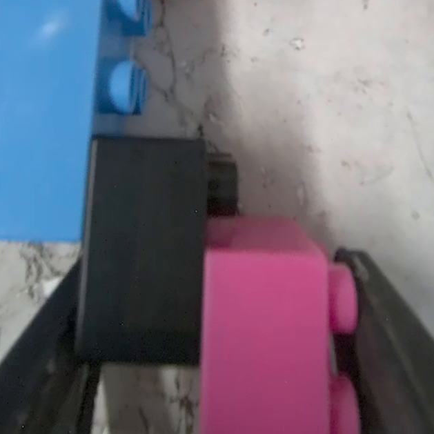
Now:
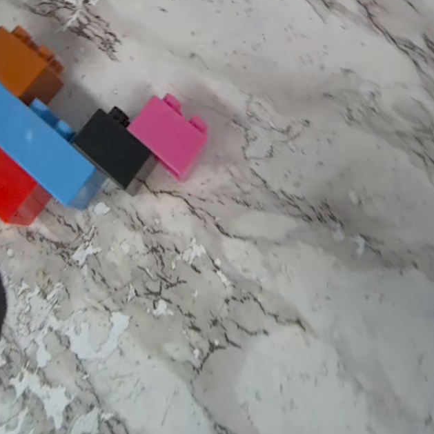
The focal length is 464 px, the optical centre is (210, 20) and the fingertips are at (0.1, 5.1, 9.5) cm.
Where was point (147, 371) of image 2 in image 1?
out of view
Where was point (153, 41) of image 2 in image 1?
[426, 4]
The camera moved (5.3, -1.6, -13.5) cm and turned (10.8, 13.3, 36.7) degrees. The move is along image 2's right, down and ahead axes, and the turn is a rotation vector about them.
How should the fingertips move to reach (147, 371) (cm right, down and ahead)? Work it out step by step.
Match in image 1: out of view, so can't triangulate
Depth ≈ 20.0 cm
Right of the camera ≈ -2.7 cm
Down from the camera ≈ 14.2 cm
From the fingertips = (right, down, depth) − fingertips = (-2.7, 14.2, 20.0) − (0.1, 5.1, 9.5) = (-2.8, 9.1, 10.5) cm
Between the fingers? no
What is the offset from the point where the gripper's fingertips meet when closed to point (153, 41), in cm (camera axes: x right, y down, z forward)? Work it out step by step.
Match in image 1: (426, 4)
Lens distortion: small
Without the rotation = (426, 4) rotated by (-10.8, -13.3, -36.7) degrees = (289, 0)
Shift in x = 289 − 153 = 136 px
Pixels from centre = 289 − 210 = 79 px
Depth = (focal length × move right − pixels from centre × move ahead) ÷ shift = (464 × 5.3 − 79 × (-13.5)) ÷ 136 = (2459.2 − (-1066.5)) ÷ 136 = 3525.7 ÷ 136 = 25.9 cm
Right of the camera = (x − centre x) × depth ÷ focal length = (153 − 210) × 25.9 ÷ 464 = -3.2 cm
Down from the camera = (y − centre y) × depth ÷ focal length = (41 − 20) × 25.9 ÷ 464 = 1.2 cm
From the fingertips = (right, down, depth) − fingertips = (-3.2, 1.2, 25.9) − (0.1, 5.1, 9.5) = (-3.3, -3.9, 16.4) cm
Between the fingers? no
